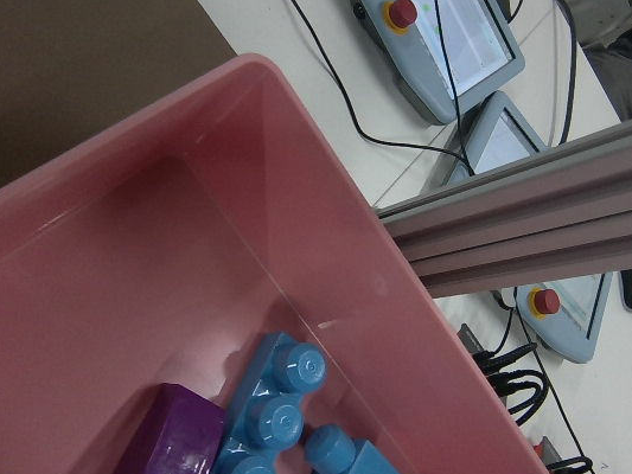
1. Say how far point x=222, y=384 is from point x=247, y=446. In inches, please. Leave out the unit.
1.5
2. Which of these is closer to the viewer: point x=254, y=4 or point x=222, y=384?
point x=222, y=384
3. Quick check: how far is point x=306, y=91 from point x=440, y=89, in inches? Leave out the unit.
6.3
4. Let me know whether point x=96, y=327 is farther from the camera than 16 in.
no
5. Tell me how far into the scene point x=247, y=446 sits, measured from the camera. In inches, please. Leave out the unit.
11.2
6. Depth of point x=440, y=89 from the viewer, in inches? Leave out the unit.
23.6
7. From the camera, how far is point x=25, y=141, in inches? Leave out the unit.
10.8
